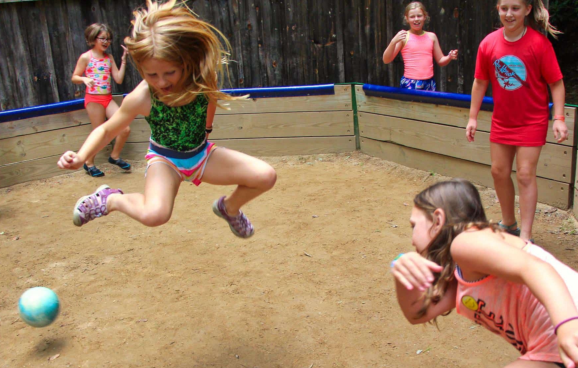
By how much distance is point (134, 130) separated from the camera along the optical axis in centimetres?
727

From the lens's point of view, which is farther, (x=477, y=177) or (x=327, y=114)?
(x=327, y=114)

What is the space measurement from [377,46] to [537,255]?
553 centimetres

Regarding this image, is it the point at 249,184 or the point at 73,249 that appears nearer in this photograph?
the point at 249,184

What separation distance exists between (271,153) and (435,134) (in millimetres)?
2168

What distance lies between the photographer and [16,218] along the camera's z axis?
554cm

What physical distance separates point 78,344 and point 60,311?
45 centimetres

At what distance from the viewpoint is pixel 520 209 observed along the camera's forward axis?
3990mm

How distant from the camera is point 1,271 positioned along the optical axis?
4387 mm

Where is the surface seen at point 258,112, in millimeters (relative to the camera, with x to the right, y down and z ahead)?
(-375, -872, 6944)

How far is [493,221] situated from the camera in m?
1.83

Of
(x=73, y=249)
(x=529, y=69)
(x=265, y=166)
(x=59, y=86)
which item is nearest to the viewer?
(x=265, y=166)

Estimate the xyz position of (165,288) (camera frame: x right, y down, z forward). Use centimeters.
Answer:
(-86, 73, 392)

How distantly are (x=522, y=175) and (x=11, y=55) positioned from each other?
6.26 meters

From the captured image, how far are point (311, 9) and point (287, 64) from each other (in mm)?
738

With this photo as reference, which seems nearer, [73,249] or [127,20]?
[73,249]

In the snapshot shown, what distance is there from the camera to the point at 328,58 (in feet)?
23.5

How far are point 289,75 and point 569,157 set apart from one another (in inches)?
150

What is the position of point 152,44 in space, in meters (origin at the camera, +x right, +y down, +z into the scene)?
(-0.68, -0.70, 2.85)

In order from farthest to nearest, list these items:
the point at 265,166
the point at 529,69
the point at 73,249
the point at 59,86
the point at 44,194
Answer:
the point at 59,86
the point at 44,194
the point at 73,249
the point at 529,69
the point at 265,166

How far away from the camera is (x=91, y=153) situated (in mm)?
3007

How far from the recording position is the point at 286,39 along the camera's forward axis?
717 cm

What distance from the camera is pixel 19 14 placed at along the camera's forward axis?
709cm
